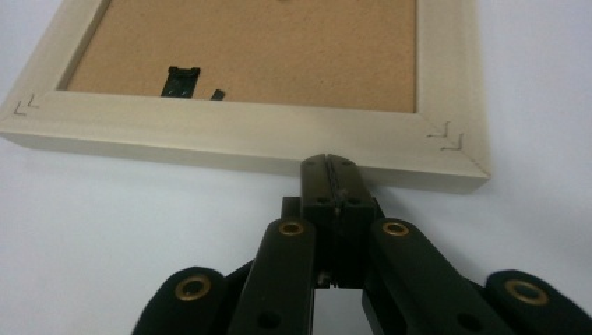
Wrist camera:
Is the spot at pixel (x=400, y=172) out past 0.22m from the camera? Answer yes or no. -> no
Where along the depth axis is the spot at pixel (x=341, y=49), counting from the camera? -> Close to 0.139m.
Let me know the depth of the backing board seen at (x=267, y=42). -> Roughly 0.146m from the viewpoint.
